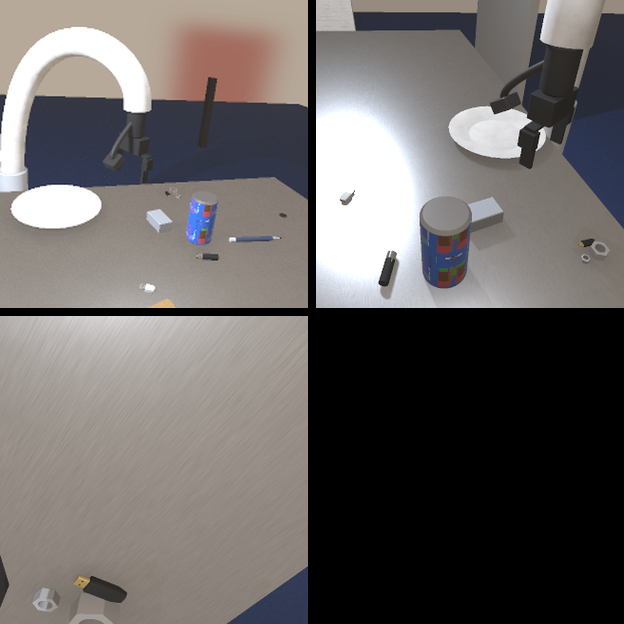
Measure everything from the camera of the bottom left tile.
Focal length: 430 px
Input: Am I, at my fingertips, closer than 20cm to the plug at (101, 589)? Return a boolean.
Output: True
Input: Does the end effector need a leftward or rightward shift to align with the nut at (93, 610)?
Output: Left
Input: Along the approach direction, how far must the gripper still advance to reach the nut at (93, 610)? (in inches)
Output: Approx. 3in
